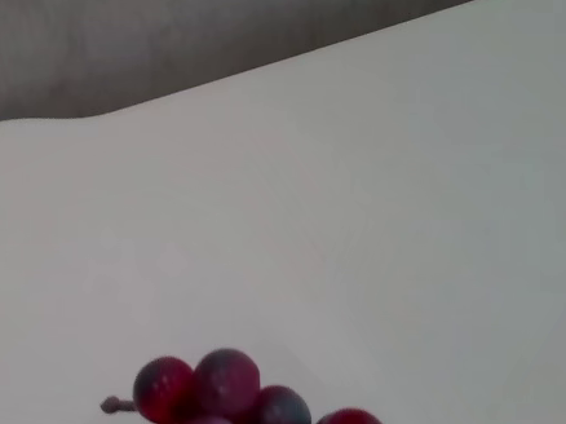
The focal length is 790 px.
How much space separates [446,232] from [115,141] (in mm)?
171

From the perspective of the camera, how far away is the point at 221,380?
0.217 meters

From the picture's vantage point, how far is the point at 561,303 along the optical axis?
34.6cm

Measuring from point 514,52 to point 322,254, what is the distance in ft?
0.662

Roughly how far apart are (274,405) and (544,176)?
23.8cm

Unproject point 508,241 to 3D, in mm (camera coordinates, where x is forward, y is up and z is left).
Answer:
(371, -13, -103)

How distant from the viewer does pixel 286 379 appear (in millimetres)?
312

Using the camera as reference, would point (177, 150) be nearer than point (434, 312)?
No

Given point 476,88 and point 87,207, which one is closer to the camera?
point 87,207

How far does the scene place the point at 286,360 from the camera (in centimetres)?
31.8

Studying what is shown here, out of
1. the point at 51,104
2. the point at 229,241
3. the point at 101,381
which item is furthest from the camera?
the point at 51,104

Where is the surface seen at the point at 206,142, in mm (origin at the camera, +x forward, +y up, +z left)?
(404, 36, 40)

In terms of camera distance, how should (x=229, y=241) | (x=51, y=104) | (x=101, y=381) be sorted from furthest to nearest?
(x=51, y=104) > (x=229, y=241) > (x=101, y=381)

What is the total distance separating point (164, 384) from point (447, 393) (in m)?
0.134

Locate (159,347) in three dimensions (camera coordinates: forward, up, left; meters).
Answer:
(0.318, -0.055, 0.050)

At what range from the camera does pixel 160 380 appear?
22.5cm

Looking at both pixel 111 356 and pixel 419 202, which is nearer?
pixel 111 356

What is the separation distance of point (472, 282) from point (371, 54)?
0.557 feet

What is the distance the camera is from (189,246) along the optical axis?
356mm

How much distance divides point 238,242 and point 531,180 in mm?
151

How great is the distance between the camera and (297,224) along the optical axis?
370 mm

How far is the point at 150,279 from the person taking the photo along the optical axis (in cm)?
34.2

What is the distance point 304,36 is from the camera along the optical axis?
1.655 feet
